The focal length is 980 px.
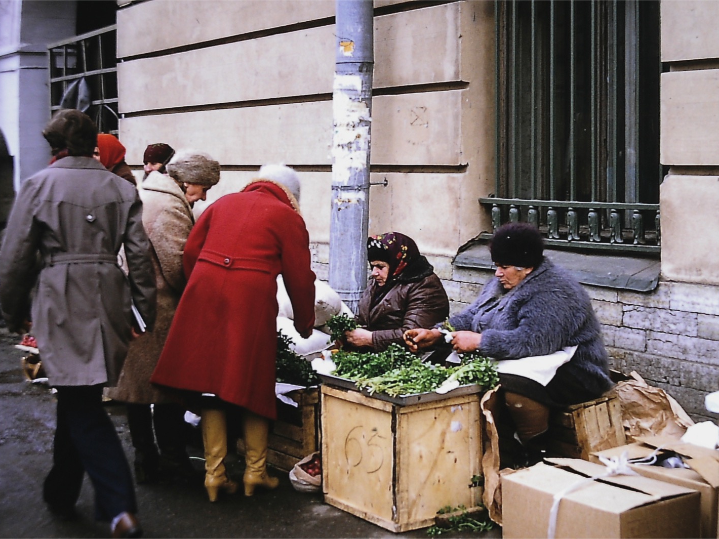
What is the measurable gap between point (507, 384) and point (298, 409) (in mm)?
1111

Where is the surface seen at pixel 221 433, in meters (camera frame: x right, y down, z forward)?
(-0.65, 0.78, 4.66)

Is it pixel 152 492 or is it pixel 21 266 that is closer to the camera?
pixel 21 266

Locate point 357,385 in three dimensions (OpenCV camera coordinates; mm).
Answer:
(-8, 517, 4379)

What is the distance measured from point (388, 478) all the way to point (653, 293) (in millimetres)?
2259

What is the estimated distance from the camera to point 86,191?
4117 millimetres

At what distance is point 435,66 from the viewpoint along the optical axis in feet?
22.8

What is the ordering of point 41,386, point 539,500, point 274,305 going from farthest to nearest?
point 41,386
point 274,305
point 539,500

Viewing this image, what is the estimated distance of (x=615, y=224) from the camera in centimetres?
616

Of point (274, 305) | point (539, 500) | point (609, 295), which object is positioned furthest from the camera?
point (609, 295)

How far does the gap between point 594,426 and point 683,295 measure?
132 cm

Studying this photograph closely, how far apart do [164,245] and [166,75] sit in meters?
5.61

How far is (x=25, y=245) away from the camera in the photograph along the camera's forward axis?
4.02 metres

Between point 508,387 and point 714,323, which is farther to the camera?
point 714,323

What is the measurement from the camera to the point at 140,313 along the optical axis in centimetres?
429

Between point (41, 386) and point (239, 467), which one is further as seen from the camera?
point (41, 386)

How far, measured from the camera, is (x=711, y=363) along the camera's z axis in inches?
212

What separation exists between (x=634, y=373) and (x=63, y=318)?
291 centimetres

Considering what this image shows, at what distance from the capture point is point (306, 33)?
8065 mm

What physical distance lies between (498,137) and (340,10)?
4.65 feet

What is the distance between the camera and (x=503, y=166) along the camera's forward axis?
6982 millimetres

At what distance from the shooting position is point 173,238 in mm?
4861

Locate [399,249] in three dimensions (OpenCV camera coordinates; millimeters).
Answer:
(203, -103, 5018)
